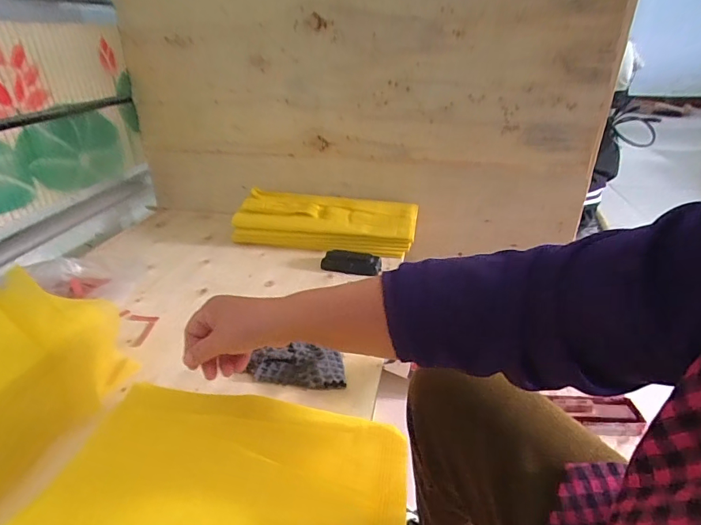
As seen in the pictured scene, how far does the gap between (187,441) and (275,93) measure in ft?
2.477

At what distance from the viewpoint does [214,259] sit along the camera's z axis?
0.828 metres

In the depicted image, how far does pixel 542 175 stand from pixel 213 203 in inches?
30.35

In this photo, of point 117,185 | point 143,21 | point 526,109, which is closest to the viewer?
point 526,109

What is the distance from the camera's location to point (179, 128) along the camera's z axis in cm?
96.9

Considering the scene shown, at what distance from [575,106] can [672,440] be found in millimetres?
768

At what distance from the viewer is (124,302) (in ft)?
2.255

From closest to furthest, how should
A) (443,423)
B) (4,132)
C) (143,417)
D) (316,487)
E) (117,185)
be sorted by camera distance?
(316,487)
(143,417)
(443,423)
(4,132)
(117,185)

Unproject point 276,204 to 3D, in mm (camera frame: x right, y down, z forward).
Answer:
(-159, -127, 896)

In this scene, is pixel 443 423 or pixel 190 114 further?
pixel 190 114

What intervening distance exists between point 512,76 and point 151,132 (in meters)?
0.808

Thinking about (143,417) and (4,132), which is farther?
(4,132)

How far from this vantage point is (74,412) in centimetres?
45.4

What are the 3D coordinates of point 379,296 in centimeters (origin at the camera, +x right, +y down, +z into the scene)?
(2.7, 3.1, 38.5)

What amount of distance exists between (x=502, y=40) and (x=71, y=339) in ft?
2.975

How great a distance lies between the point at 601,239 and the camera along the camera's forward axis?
28.5cm

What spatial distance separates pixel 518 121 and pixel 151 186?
903 mm

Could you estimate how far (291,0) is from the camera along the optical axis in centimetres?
81.5

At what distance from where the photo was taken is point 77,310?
51.6 centimetres

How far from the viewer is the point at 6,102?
674mm

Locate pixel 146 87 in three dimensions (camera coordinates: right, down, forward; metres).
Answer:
(-0.466, -0.399, 0.944)

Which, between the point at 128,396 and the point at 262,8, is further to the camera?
the point at 262,8

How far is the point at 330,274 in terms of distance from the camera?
76.5 centimetres
